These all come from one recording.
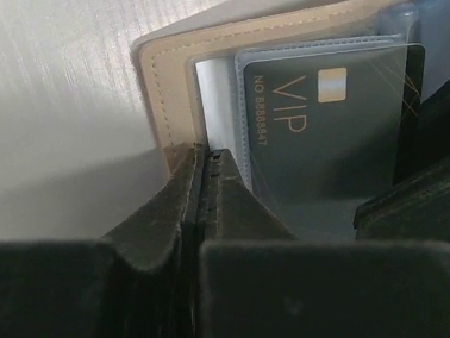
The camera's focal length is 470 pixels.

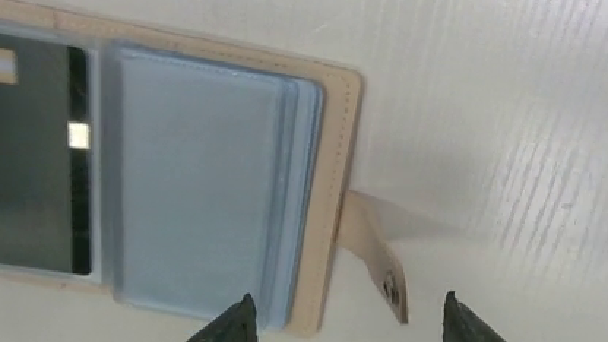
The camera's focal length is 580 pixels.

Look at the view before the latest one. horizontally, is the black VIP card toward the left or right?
Right

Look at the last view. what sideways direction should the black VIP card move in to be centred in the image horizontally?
Right

